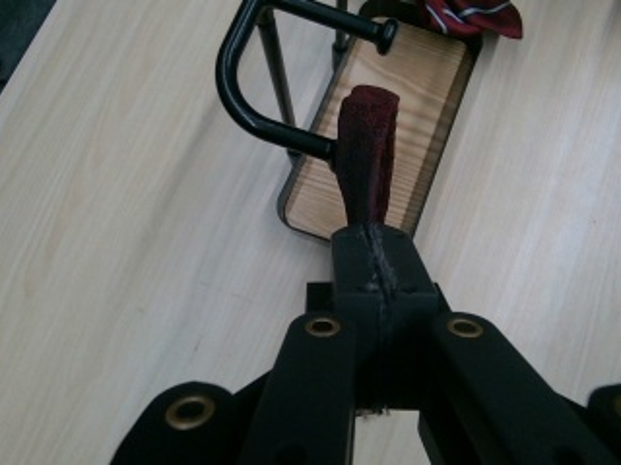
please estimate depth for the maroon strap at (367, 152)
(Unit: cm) 11.2 cm
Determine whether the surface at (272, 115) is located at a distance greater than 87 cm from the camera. Nope
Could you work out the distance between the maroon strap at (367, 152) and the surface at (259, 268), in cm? 22.5 cm
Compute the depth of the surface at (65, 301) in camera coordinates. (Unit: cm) 33.4 cm
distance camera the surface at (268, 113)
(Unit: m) 0.351 m
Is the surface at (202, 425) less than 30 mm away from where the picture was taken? Nope
